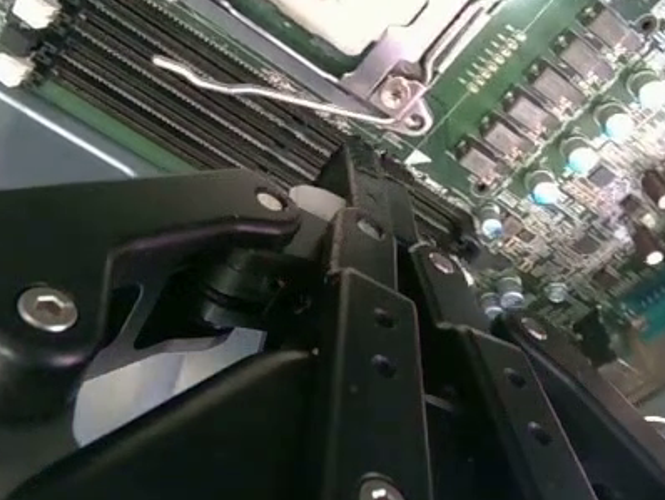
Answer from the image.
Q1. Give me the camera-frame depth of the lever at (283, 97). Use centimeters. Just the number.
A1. 19.5

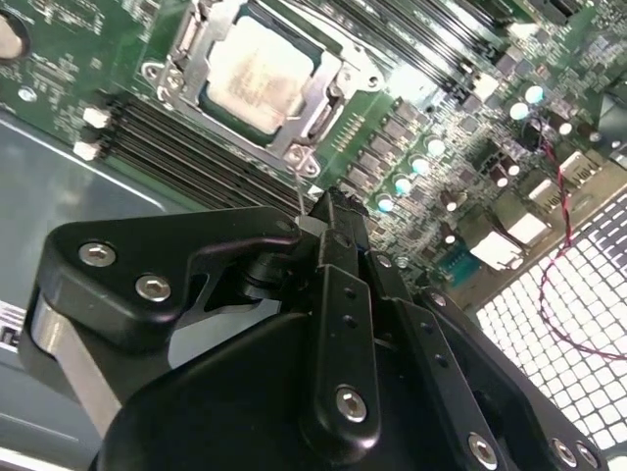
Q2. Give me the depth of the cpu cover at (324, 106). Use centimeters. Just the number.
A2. 19.1

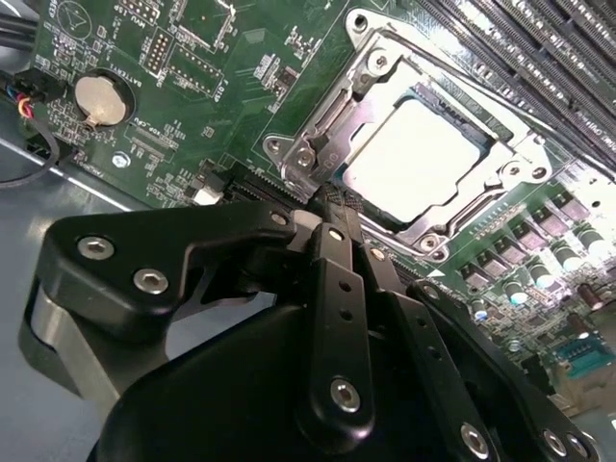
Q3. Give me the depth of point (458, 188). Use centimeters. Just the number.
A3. 15.6

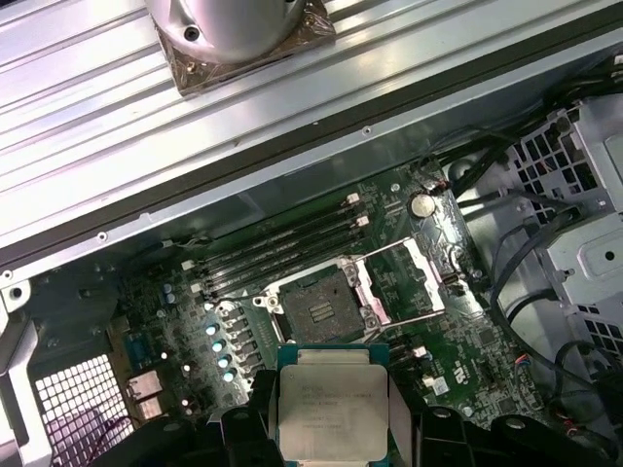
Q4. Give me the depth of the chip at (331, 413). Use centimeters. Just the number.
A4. 15.4

